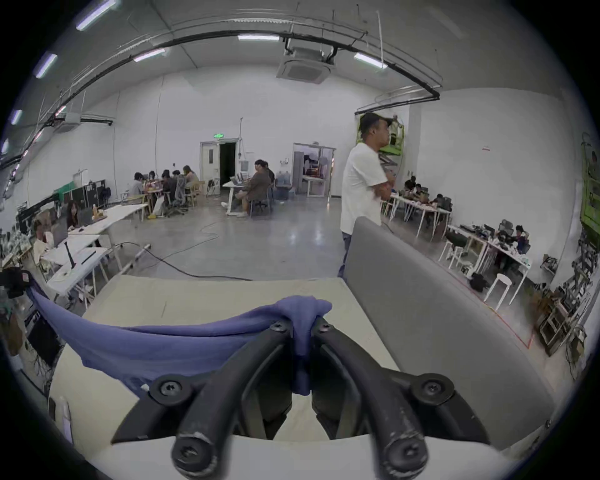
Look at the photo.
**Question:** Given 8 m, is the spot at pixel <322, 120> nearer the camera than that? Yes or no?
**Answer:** yes

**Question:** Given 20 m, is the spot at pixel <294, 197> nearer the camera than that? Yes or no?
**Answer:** yes

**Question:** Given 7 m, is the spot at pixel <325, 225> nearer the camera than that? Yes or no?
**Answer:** yes

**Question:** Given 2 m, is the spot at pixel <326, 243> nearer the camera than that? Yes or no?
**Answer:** no

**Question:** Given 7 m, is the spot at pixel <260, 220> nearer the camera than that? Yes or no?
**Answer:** yes

